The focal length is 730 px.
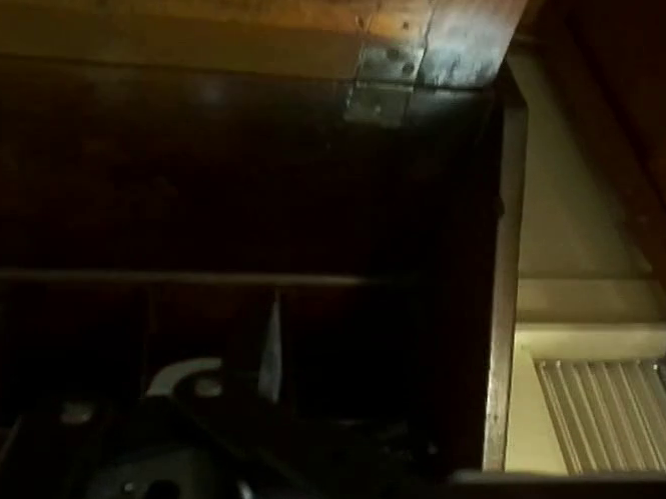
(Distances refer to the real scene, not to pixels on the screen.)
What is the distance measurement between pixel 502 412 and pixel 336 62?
0.27m

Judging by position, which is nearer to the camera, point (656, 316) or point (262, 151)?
point (262, 151)

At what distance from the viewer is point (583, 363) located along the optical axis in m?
1.07

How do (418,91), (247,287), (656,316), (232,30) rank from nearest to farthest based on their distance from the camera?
1. (232,30)
2. (418,91)
3. (247,287)
4. (656,316)

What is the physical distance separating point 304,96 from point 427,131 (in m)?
0.10

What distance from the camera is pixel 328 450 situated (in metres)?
0.09

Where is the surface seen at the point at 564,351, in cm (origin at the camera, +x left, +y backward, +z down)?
(-32.5, -103.4, 14.3)

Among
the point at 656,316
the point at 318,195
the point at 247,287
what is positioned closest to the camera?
the point at 318,195

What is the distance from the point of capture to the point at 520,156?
49.2 centimetres

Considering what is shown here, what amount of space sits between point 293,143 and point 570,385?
0.69 metres

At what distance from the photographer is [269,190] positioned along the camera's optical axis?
1.842 ft

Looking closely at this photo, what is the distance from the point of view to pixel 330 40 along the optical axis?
0.45 m

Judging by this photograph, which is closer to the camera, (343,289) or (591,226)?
(343,289)

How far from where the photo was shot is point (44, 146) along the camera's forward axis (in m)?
0.50

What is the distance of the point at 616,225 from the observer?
3.699ft

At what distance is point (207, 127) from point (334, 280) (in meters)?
0.22

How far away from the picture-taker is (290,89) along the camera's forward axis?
1.577 ft

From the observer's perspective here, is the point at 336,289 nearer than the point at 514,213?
No

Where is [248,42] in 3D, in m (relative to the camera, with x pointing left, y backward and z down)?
(0.052, -0.447, -0.128)

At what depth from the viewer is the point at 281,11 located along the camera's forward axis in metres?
0.43

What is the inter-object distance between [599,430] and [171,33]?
2.726ft

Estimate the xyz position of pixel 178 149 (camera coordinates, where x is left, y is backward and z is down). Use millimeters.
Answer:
(109, -519, -71)

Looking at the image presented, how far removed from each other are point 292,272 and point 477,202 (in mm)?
193
